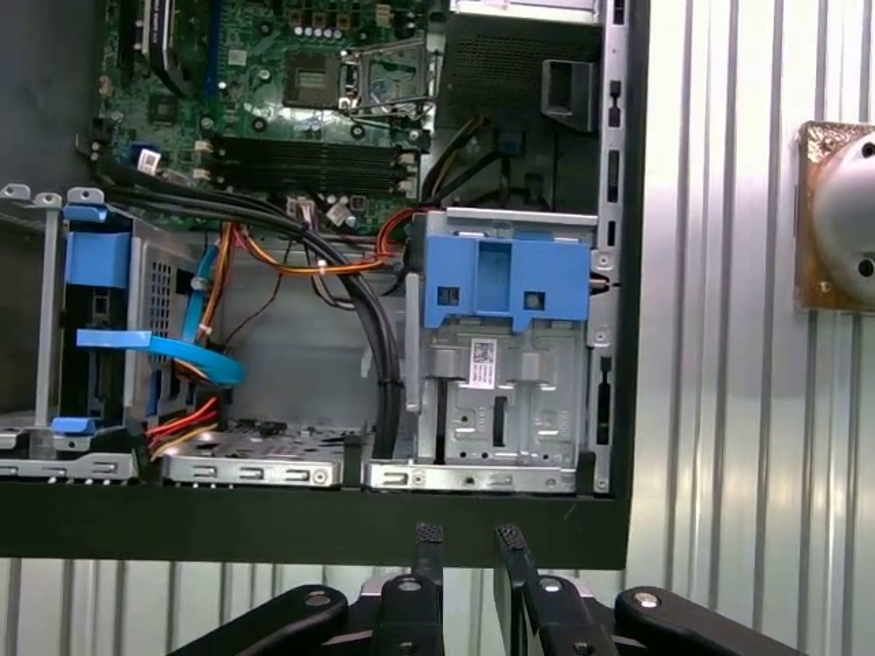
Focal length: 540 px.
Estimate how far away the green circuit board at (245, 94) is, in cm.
40.4
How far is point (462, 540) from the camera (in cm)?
26.0
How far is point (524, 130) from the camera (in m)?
0.426
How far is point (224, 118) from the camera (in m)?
0.407
